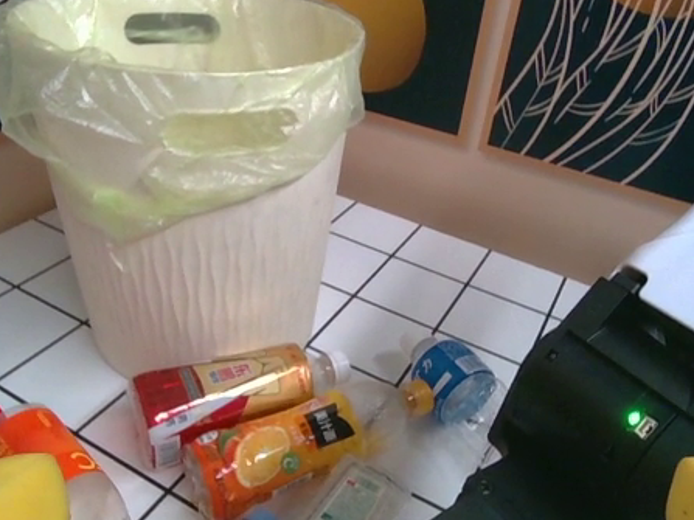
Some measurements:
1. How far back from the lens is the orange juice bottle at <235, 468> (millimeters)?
The orange juice bottle at <235, 468> lies at roughly 426 mm from the camera.
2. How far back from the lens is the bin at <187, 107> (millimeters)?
The bin at <187, 107> lies at roughly 379 mm from the camera.
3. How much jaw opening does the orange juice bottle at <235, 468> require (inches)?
From the image, the width of the orange juice bottle at <235, 468> is estimated at 2.0 in.
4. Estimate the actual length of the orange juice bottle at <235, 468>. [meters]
In the real world, the longest dimension of the orange juice bottle at <235, 468> is about 0.128 m.
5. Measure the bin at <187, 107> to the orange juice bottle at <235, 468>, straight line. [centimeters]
Measured point to point, the bin at <187, 107> and the orange juice bottle at <235, 468> are 24.4 cm apart.
